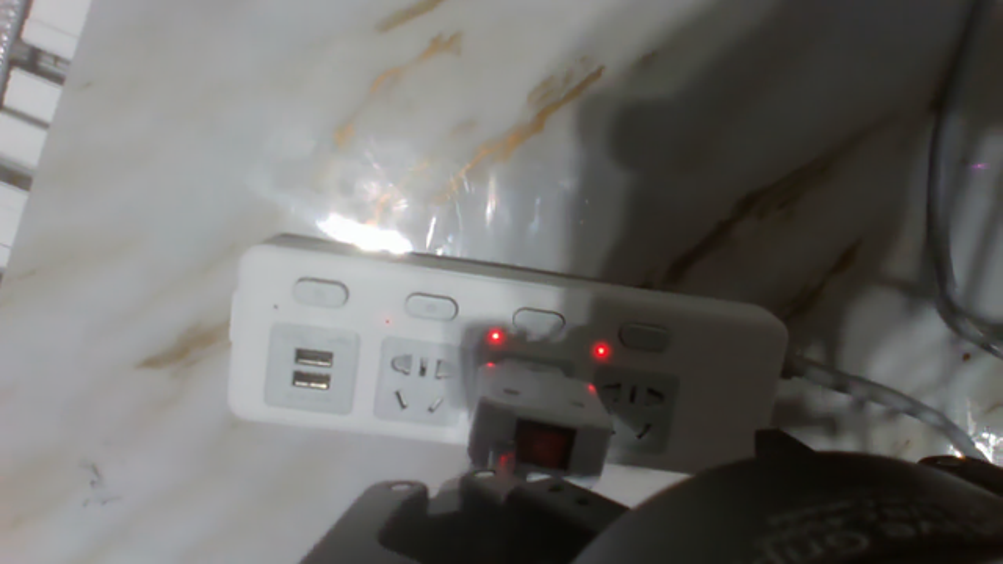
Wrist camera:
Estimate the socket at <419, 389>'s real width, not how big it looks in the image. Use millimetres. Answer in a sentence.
Edge to edge, the socket at <419, 389> spans 33 millimetres.
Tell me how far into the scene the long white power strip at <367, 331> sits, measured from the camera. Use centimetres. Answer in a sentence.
From the viewpoint of this photo, the long white power strip at <367, 331> is 27 centimetres away.
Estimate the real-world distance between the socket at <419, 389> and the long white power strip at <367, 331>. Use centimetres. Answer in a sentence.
Taking depth into account, the socket at <419, 389> and the long white power strip at <367, 331> are 3 centimetres apart.
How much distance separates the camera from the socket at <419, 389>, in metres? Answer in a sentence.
From where the picture was taken, the socket at <419, 389> is about 0.28 metres away.
